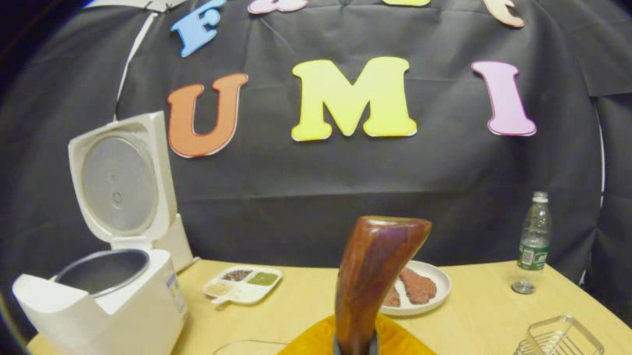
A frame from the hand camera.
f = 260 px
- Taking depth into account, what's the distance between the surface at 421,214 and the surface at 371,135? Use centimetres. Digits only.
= 28.5
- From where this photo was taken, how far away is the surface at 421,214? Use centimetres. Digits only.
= 63.6
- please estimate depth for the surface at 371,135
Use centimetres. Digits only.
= 68.3
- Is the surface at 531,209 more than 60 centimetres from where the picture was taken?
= No.
